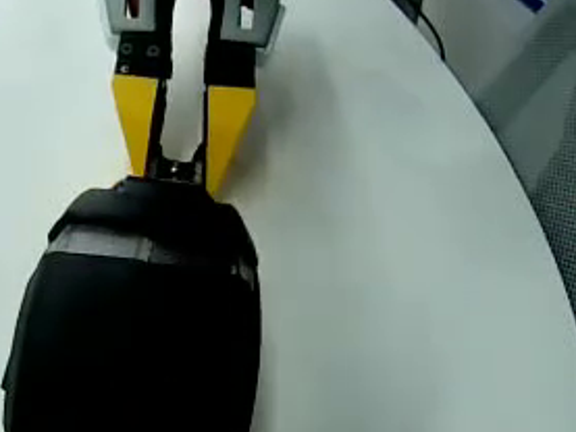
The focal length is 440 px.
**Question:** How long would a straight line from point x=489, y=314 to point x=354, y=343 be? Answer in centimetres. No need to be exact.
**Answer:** roughly 8 centimetres

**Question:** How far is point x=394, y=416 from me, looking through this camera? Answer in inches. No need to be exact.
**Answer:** roughly 6 inches

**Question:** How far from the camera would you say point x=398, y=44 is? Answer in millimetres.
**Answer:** roughly 412 millimetres

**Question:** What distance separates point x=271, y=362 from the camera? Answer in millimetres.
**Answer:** roughly 159 millimetres

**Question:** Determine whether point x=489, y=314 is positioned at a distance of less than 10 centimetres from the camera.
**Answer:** no

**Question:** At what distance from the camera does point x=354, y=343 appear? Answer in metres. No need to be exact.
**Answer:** roughly 0.17 metres

